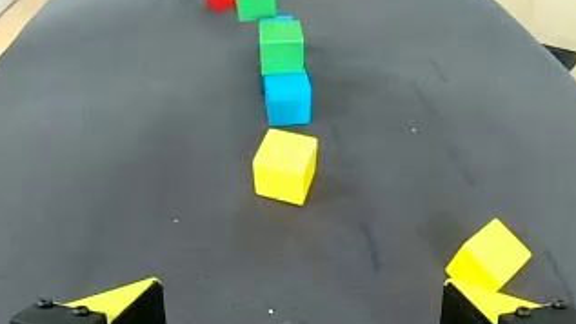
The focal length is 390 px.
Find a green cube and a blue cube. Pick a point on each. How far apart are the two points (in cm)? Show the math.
Green cube: at (282, 40), depth ≈ 25.4 cm
Blue cube: at (288, 90), depth ≈ 26.3 cm
Offset across the image ≈ 3.3 cm
Depth offset = 26.3 − 25.4 = 0.9 cm
Total distance = √(offset across the image² + depth offset²) = √(3.3² + 0.9²) = 3.4 cm
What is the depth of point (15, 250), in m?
0.186
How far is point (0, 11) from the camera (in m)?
2.226
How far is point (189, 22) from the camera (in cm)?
39.0
